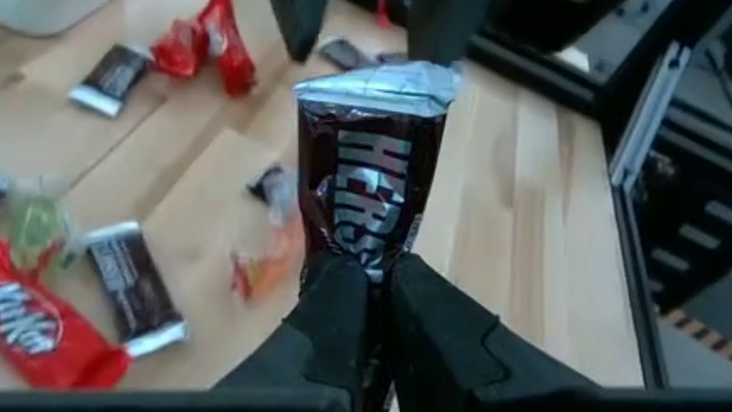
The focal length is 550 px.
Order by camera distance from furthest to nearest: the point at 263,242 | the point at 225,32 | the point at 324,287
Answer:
the point at 225,32
the point at 263,242
the point at 324,287

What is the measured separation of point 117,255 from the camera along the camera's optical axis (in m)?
0.267

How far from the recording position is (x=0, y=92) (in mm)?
315

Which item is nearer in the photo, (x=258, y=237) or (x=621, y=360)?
(x=258, y=237)

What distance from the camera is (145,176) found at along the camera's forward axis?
0.316m

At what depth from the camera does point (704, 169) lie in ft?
2.267

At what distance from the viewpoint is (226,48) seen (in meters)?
0.398

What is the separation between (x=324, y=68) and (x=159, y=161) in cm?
19.5

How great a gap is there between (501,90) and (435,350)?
548 mm

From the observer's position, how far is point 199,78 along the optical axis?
39.8 cm

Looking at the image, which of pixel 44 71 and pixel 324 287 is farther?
pixel 44 71

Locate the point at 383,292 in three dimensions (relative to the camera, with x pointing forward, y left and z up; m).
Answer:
(0.094, -0.003, -0.015)

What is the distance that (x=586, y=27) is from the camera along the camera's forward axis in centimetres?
21.5

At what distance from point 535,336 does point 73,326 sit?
26.8 cm

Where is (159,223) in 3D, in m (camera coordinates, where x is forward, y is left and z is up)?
(0.298, 0.116, -0.010)

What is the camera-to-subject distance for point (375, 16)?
0.583m

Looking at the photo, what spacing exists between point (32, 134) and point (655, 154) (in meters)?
0.673

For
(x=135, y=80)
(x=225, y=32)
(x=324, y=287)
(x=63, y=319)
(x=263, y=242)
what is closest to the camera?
(x=324, y=287)

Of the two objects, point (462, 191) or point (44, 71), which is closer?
point (44, 71)

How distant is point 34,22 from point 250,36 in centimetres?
17.2

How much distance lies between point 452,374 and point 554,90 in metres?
0.601

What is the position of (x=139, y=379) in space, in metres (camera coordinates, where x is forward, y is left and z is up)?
(0.239, 0.101, -0.077)

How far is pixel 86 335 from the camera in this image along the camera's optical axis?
0.230m
